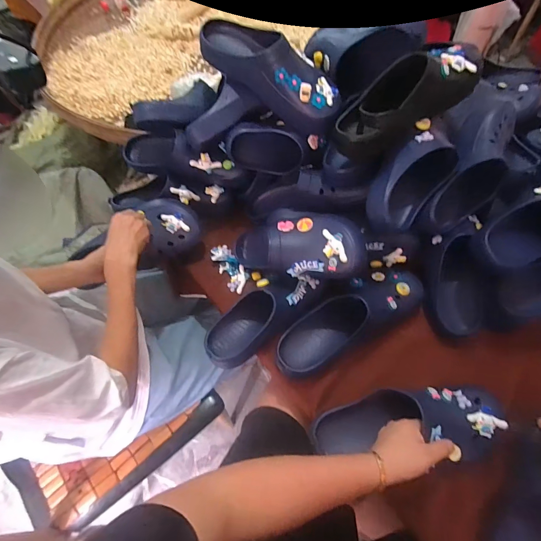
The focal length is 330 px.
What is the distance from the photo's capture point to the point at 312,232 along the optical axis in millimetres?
568

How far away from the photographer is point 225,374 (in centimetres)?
80.5

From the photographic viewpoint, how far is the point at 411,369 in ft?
1.99

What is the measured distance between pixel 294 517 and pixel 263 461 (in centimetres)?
7.0

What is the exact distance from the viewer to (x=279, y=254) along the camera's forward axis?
0.57m

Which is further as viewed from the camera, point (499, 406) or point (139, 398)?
point (139, 398)

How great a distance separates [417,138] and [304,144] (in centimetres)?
20.6

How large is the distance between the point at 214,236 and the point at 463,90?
540 millimetres

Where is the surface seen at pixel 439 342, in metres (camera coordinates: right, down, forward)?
(0.319, 0.137, 0.627)

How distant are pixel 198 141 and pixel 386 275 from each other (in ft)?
1.48

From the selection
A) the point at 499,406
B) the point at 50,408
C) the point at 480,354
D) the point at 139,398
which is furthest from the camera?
the point at 139,398

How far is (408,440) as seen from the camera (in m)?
0.45

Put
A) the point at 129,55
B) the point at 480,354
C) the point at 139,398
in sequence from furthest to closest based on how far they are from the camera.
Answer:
the point at 129,55 > the point at 139,398 > the point at 480,354

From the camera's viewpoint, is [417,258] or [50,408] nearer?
[50,408]

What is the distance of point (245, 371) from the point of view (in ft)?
4.09

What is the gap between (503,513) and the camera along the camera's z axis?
47.8 centimetres

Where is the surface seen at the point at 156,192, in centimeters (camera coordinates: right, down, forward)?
(-26.5, -18.1, 76.9)

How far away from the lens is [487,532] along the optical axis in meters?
0.47

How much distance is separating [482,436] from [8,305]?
716 millimetres

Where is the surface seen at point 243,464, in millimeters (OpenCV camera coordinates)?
(-31, 222, 380)

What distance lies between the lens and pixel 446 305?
2.023 feet

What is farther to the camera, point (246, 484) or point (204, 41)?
point (204, 41)

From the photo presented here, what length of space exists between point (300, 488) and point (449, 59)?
0.66 m
